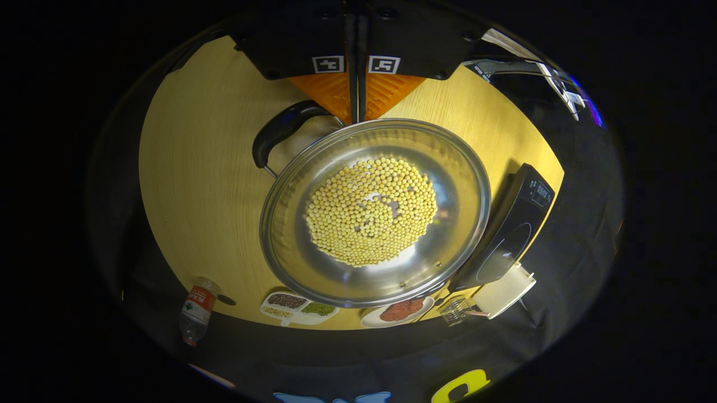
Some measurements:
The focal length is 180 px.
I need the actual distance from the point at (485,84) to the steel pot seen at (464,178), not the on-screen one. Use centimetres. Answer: 20.6
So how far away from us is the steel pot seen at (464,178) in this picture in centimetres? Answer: 18.0
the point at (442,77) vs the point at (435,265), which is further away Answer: point at (435,265)
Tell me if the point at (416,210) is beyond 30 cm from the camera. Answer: nope
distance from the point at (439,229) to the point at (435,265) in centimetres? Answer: 6.3
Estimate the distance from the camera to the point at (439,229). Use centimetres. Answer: 23.8
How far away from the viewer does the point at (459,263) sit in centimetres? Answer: 21.1
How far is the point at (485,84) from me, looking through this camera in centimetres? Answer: 17.8
